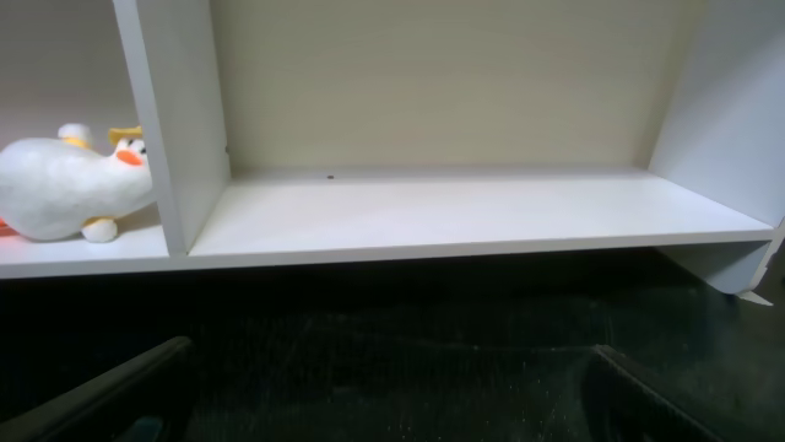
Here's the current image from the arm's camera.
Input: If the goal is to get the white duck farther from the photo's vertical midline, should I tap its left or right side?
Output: right
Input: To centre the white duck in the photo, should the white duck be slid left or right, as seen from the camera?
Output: right
